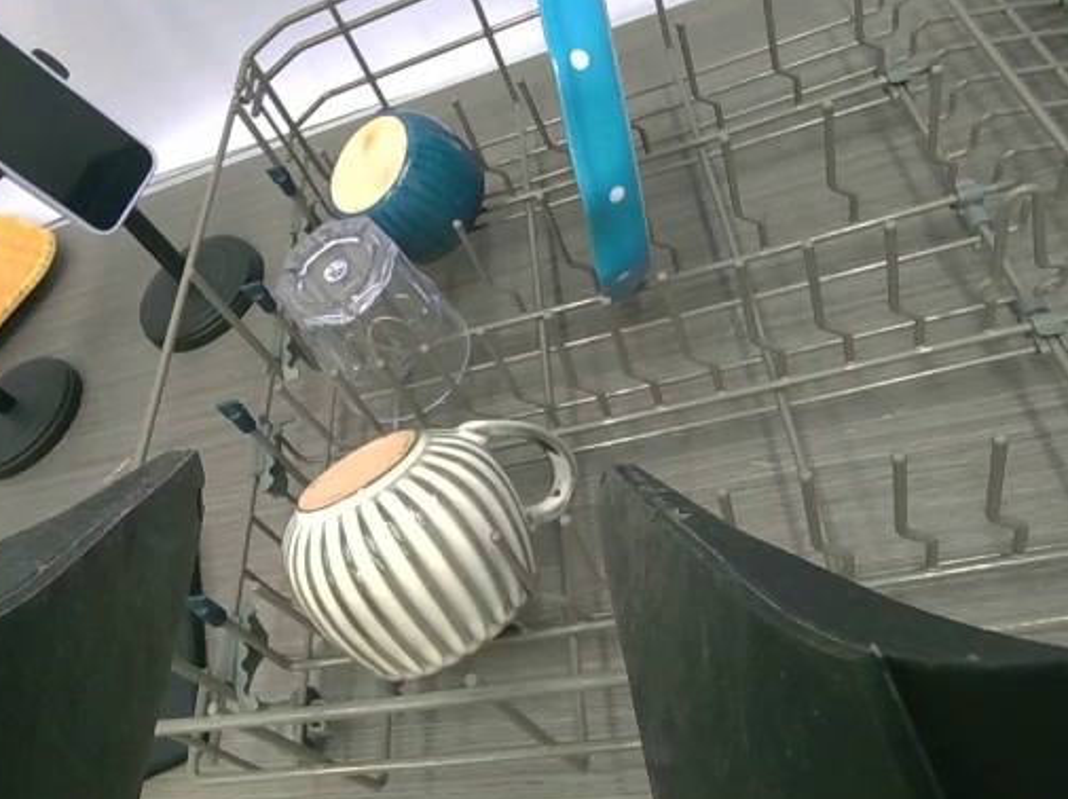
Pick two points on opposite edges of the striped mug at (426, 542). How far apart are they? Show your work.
Physical span ≈ 13.1 cm
Opposite edges: (311, 625), (564, 444)
Span in pixels = √((564 − 311)² + (625 − 444)²) = 311 px
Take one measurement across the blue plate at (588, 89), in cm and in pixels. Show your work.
Physical span ≈ 2.6 cm
Opposite edges: (561, 103), (623, 90)
Span in pixels = √((623 − 561)² + (103 − 90)²) = 63 px
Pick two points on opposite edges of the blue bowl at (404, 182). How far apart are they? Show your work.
Physical span ≈ 8.8 cm
Opposite edges: (348, 140), (471, 221)
Span in pixels = √((471 − 348)² + (221 − 140)²) = 147 px
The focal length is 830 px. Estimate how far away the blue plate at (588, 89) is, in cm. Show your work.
Depth = focal length × physical span ÷ span in pixels = 830 × 2.6 ÷ 63 = 34.3 cm
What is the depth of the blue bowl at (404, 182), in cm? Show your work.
Depth = focal length × physical span ÷ span in pixels = 830 × 8.8 ÷ 147 = 49.7 cm
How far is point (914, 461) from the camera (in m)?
0.37
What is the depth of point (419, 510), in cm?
30.4
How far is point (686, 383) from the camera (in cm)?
43.7
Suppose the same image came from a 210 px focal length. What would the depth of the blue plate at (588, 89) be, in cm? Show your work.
Depth = focal length × physical span ÷ span in pixels = 210 × 2.6 ÷ 63 = 8.7 cm
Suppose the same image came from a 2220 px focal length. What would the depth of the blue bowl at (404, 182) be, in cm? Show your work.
Depth = focal length × physical span ÷ span in pixels = 2220 × 8.8 ÷ 147 = 132.9 cm
